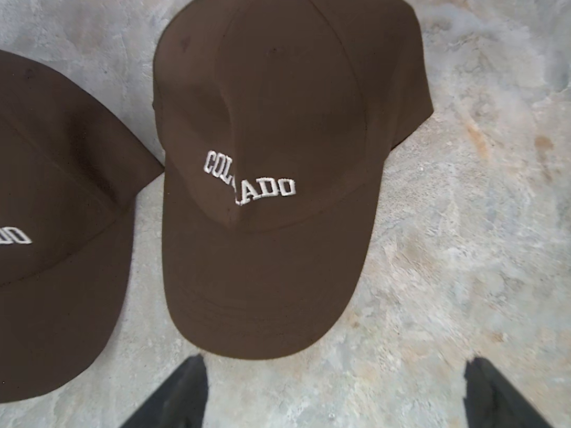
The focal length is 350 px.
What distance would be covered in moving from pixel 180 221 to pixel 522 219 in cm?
24.0

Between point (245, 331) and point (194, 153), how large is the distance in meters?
0.12

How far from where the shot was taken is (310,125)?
7.35 inches

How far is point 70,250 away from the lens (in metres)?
0.29

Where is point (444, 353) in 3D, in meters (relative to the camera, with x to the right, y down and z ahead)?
(0.108, 0.088, 0.234)

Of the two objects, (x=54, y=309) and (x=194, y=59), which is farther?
(x=54, y=309)

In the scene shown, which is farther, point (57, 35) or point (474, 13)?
point (57, 35)

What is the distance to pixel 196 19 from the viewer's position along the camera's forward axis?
202 mm

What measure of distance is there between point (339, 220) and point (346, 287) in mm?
45

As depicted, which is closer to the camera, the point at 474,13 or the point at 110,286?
the point at 474,13

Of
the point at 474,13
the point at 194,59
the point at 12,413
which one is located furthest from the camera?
the point at 12,413

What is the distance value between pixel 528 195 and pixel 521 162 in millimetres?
22

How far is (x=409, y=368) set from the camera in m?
0.24

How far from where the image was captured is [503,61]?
223 mm

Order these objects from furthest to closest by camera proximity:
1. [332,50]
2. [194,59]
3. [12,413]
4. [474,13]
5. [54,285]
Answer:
[12,413], [54,285], [474,13], [194,59], [332,50]

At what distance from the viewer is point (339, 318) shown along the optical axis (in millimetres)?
257

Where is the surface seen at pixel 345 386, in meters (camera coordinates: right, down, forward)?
(0.044, 0.111, 0.255)

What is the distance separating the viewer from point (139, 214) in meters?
0.31

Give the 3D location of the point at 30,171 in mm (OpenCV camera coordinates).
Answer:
(-158, -27, 252)

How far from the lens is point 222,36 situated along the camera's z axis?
0.18m

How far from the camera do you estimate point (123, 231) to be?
0.995ft

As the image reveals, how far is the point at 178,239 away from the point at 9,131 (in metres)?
0.12
